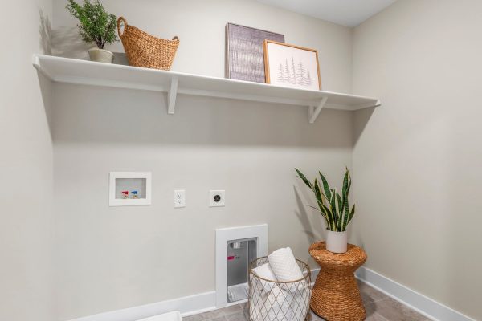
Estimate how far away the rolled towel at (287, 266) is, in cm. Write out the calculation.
Endpoints: (278, 248), (293, 281)
Physical span ≈ 20.9 cm
Apparent span = √((293 - 278)² + (281 - 248)²) = 36 px
Focal length ≈ 250 px
Depth = focal length × physical span / apparent span = 250 × 20.9 / 36 = 145.1 cm
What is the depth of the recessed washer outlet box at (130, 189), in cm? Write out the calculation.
Endpoints: (108, 189), (151, 189)
Physical span ≈ 24.7 cm
Apparent span = 151 - 108 = 43 px
Depth = focal length × physical span / apparent span = 250 × 24.7 / 43 = 143.6 cm
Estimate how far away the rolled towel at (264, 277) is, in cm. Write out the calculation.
Endpoints: (258, 265), (270, 290)
Physical span ≈ 16.1 cm
Apparent span = √((270 - 258)² + (290 - 265)²) = 28 px
Depth = focal length × physical span / apparent span = 250 × 16.1 / 28 = 143.8 cm
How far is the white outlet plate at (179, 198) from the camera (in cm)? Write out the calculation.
Endpoints: (180, 189), (179, 207)
Physical span ≈ 11.1 cm
Apparent span = √((180 - 179)² + (207 - 189)²) = 18 px
Depth = focal length × physical span / apparent span = 250 × 11.1 / 18 = 154.2 cm
